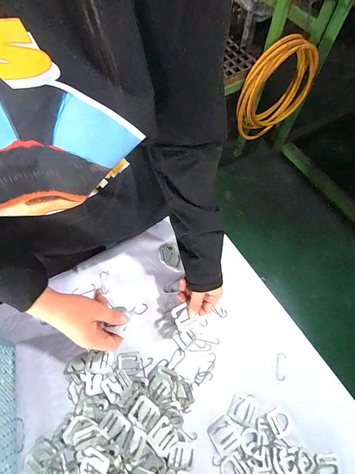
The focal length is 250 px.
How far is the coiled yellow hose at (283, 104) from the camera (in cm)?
102.5
